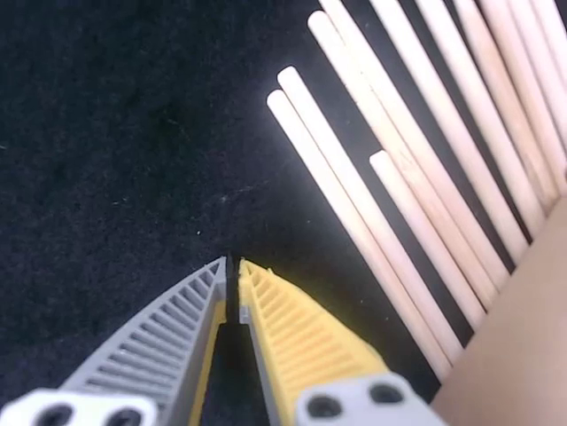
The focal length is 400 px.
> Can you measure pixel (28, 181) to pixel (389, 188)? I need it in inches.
Approx. 4.3 inches
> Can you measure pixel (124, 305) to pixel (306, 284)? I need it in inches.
Approx. 2.3 inches
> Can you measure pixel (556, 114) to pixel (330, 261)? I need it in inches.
Approx. 3.2 inches
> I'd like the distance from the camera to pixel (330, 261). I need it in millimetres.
Approx. 125 millimetres
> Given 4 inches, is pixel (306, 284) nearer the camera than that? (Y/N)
N
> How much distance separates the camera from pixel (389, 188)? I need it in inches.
Approx. 4.8 inches
